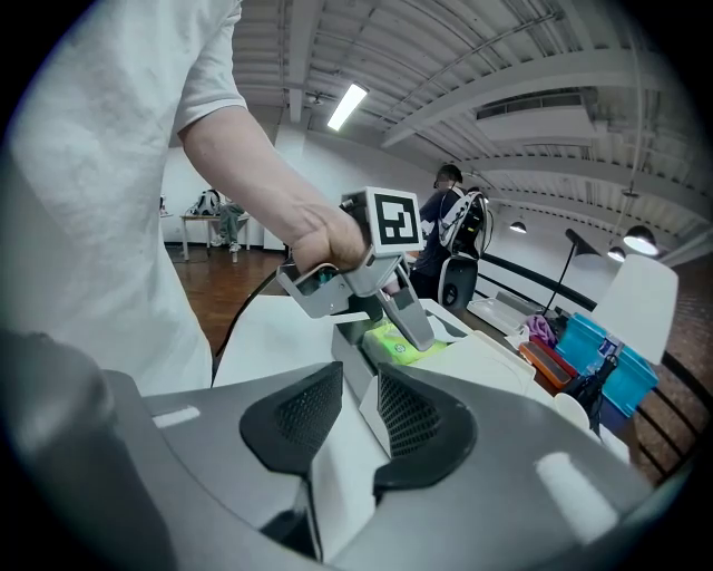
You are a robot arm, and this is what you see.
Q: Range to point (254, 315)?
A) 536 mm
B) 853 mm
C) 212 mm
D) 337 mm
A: D) 337 mm
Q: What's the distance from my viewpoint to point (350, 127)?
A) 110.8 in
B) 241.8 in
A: A) 110.8 in
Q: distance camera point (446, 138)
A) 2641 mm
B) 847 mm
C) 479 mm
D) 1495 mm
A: A) 2641 mm
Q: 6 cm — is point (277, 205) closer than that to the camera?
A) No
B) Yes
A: A) No
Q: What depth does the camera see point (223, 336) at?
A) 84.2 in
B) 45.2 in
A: B) 45.2 in
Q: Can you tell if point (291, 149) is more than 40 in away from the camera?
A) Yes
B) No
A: A) Yes
